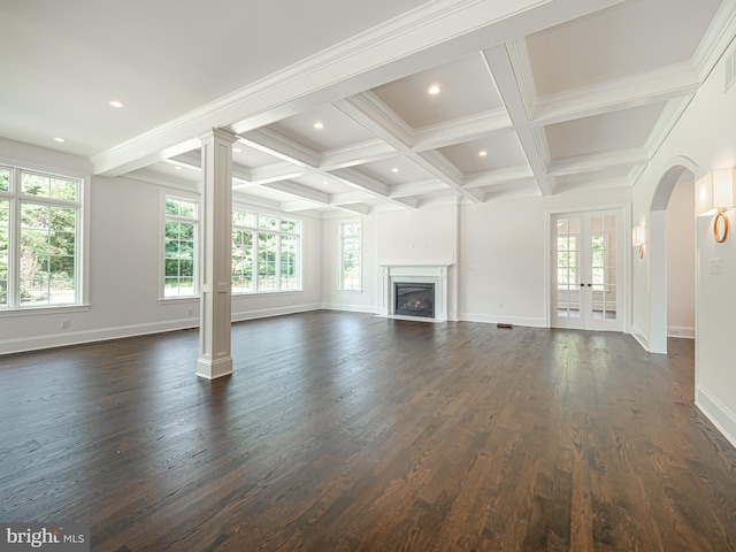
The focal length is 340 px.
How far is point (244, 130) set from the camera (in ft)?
12.7

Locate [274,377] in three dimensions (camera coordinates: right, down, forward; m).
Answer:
(-1.04, 1.13, 3.81)

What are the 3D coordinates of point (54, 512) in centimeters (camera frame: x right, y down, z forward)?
(-153, 115, 168)

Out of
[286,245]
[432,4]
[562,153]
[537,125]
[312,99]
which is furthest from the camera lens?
[286,245]

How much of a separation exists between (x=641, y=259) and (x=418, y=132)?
422cm

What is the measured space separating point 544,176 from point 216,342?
5486 millimetres

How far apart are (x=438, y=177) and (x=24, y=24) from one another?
500 cm

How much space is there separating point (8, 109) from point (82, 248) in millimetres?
2282

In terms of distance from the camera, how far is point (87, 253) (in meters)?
5.64

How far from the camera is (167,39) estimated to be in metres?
2.74

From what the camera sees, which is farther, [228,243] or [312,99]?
[228,243]

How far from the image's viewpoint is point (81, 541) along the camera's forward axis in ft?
4.94

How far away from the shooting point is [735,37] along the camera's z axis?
2.42m

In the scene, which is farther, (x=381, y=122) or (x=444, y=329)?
(x=444, y=329)

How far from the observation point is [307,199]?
7.86 metres

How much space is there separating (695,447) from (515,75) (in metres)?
3.06

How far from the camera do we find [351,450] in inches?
89.7

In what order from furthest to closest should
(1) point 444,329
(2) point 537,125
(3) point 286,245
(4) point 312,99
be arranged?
1. (3) point 286,245
2. (1) point 444,329
3. (2) point 537,125
4. (4) point 312,99

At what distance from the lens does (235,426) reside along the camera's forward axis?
2.63 meters

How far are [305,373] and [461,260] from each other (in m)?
5.34

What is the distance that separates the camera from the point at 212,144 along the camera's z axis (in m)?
3.84

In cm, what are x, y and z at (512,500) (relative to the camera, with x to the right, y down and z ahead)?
(74, 116, 177)

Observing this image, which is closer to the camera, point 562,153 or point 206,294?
point 206,294
